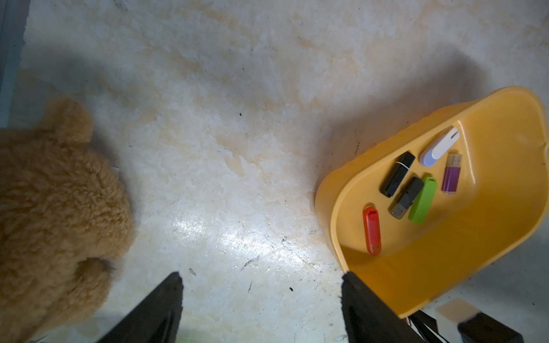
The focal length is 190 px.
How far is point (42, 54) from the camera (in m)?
0.175
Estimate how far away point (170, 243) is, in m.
0.219
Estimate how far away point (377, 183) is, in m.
0.244
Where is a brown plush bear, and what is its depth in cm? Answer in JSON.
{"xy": [53, 207], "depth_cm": 13.1}
